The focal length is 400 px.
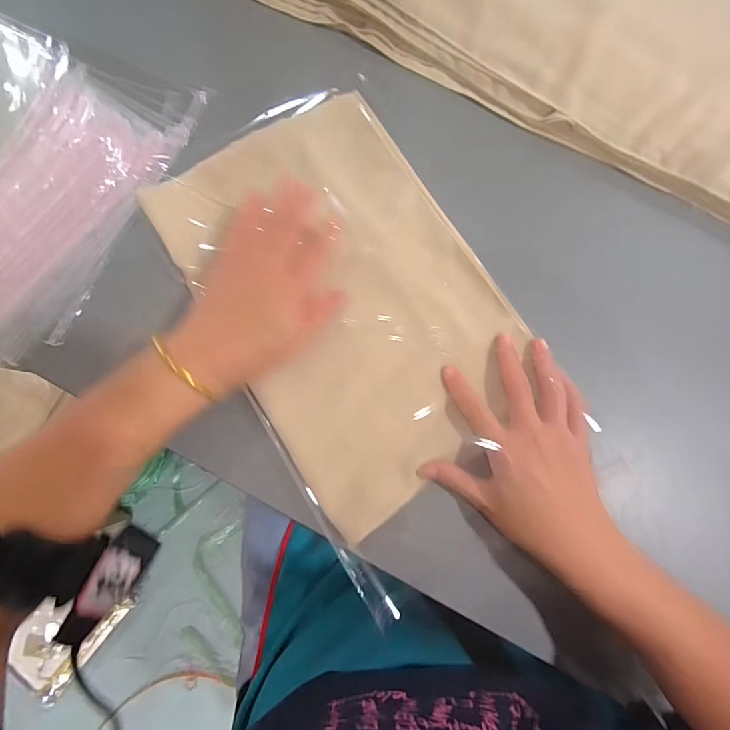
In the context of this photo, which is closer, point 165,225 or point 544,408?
point 544,408

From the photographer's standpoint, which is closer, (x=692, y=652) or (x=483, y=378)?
(x=692, y=652)

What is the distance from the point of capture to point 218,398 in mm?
291

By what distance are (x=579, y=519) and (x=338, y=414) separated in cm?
19.8

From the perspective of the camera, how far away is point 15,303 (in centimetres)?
36.1

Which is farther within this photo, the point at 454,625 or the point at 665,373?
the point at 665,373

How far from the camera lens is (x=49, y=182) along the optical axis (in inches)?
14.88

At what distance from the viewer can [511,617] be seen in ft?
1.104

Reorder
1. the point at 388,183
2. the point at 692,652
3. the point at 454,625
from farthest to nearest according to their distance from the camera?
the point at 388,183 > the point at 454,625 > the point at 692,652

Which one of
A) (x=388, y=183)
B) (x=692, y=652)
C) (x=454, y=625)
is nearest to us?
(x=692, y=652)

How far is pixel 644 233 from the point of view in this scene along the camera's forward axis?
0.398 meters

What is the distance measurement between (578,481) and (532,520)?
1.88 inches

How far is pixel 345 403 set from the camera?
0.347m

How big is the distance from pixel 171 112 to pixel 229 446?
33.1cm

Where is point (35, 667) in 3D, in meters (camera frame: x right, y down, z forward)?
(-0.680, 0.624, 0.833)

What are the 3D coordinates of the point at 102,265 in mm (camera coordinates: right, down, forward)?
(-243, -92, 374)

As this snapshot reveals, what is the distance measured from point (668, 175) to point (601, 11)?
0.517ft

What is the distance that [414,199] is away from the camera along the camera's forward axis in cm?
37.8

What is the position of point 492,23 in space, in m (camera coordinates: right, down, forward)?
(0.118, -0.318, 0.376)

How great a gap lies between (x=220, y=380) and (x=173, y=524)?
2.744 ft

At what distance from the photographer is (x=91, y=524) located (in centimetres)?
24.4

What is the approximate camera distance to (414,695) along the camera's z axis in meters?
0.245

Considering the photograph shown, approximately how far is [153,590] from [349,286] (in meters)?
0.970
